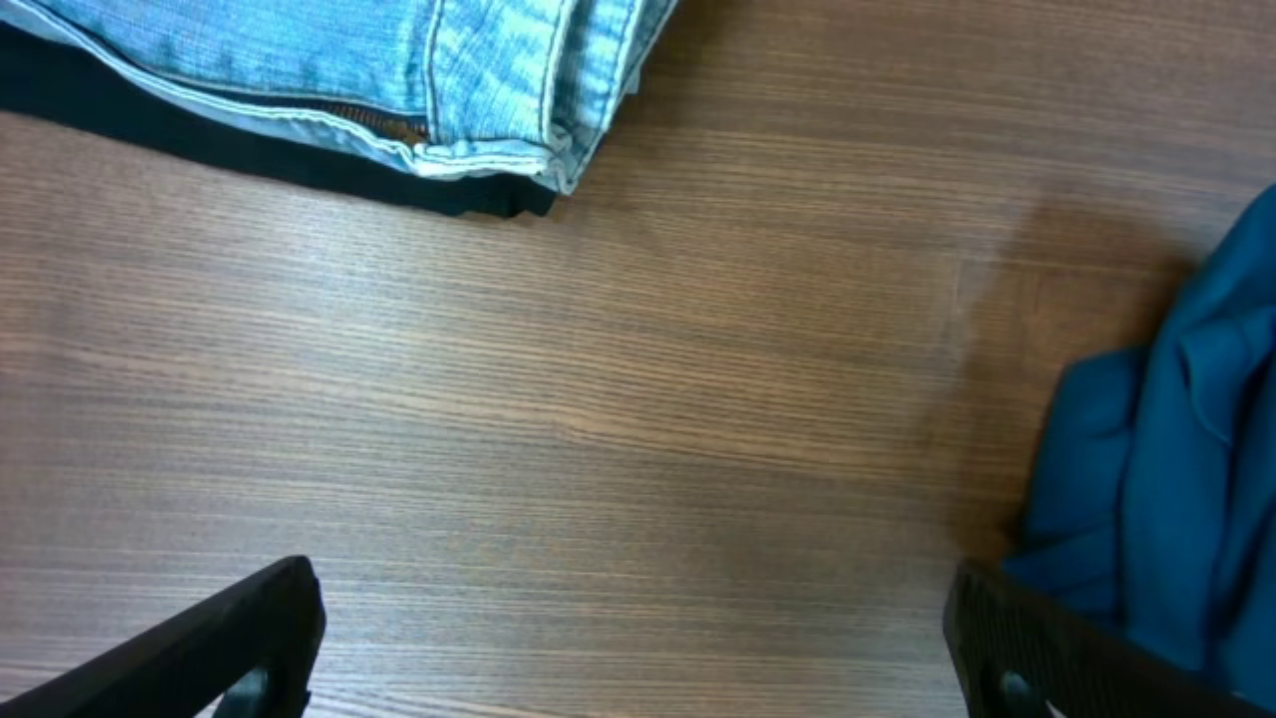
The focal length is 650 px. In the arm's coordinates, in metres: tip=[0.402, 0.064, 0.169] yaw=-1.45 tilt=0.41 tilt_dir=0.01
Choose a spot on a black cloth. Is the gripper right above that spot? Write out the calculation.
Black cloth: pixel (60, 86)
Going straight down, the gripper lands at: (616, 420)
Error right in the picture ~ -0.208 m
Error up in the picture ~ 0.128 m
Picture right, in the arm's axes = (cos(yaw), sin(yaw)) = (cos(-1.45), sin(-1.45)) = (0.121, -0.993)
Picture up, in the arm's axes = (-sin(yaw), cos(yaw)) = (0.993, 0.121)
Move = error right * picture right + error up * picture up = -0.208 * (0.121, -0.993) + 0.128 * (0.993, 0.121) = (0.102, 0.222) m
New position = tip + move = (0.402, 0.064) + (0.102, 0.222) = (0.504, 0.286) m
Distance to move = sqrt(0.102**2 + 0.222**2) = 0.244 m
Lined up (within 0.02 m)? 0.244 >= 0.02, so no
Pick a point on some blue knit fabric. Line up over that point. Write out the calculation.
Blue knit fabric: pixel (1149, 531)
Going straight down, the gripper lands at: (616, 420)
Error right in the picture ~ 0.212 m
Error up in the picture ~ -0.040 m
Picture right, in the arm's axes = (cos(yaw), sin(yaw)) = (cos(-1.45), sin(-1.45)) = (0.121, -0.993)
Picture up, in the arm's axes = (-sin(yaw), cos(yaw)) = (0.993, 0.121)
Move = error right * picture right + error up * picture up = 0.212 * (0.121, -0.993) + (-0.040) * (0.993, 0.121) = (-0.014, -0.215) m
New position = tip + move = (0.402, 0.064) + (-0.014, -0.215) = (0.388, -0.151) m
Distance to move = sqrt((-0.014)**2 + (-0.215)**2) = 0.215 m
Lined up already (within 0.02 m)? 0.215 >= 0.02, so no
